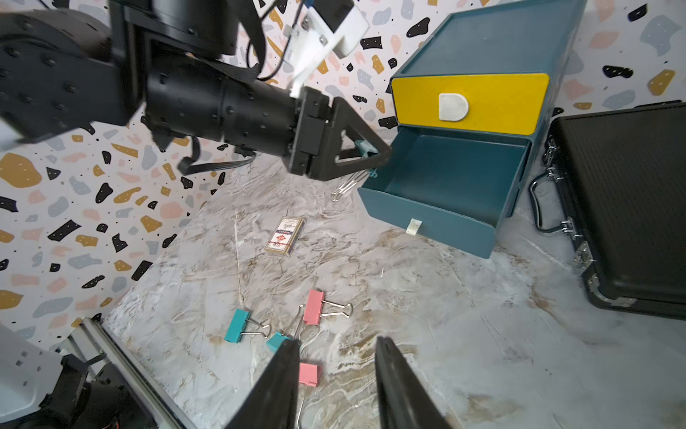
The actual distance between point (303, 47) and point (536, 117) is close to 26.1 centimeters.
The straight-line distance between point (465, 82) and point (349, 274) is 31.6 centimeters.
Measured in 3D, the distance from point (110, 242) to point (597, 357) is 96.3 centimeters.
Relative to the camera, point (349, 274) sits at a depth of 43.1 centimeters.
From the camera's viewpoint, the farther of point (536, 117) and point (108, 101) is point (536, 117).
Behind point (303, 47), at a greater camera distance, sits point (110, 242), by 40.3 centimeters.
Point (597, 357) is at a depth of 26.4 centimeters.
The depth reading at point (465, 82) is 28.9 centimeters.
